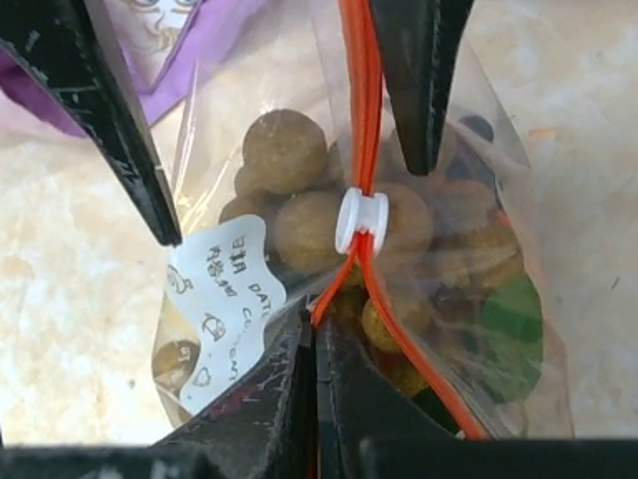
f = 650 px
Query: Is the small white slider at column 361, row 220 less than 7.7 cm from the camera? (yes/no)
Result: no
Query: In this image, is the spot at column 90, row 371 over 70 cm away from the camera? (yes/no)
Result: no
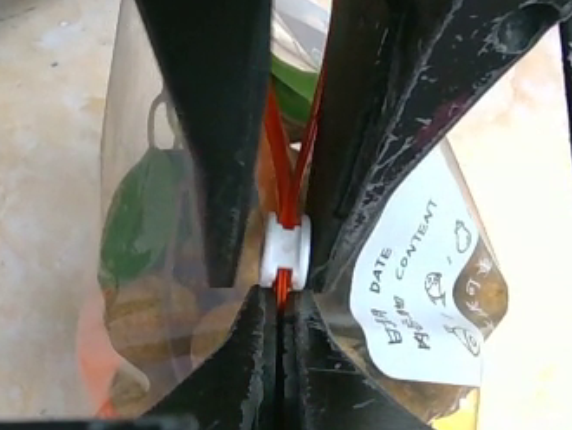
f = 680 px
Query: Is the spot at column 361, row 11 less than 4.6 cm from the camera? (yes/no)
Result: no
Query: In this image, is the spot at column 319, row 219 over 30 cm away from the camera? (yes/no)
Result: no
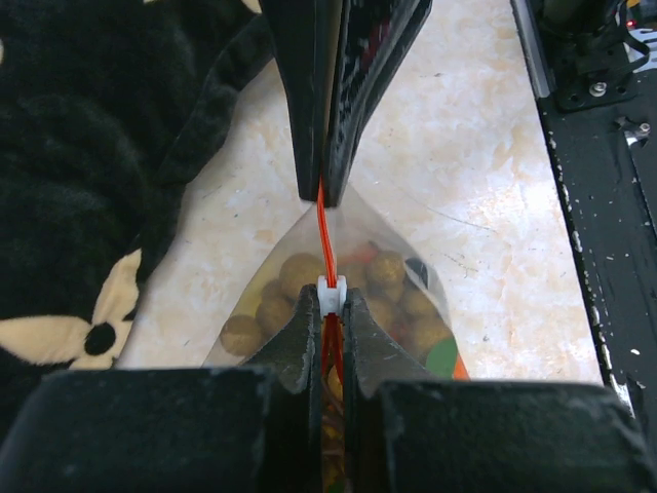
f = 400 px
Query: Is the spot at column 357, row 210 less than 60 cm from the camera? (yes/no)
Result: yes
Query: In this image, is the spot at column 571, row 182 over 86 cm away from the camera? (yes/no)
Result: no
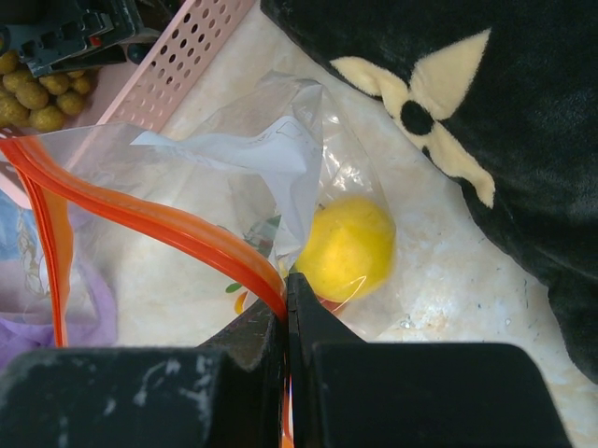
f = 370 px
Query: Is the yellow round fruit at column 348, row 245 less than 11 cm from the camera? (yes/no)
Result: no
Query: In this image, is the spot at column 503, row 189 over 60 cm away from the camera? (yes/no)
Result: no
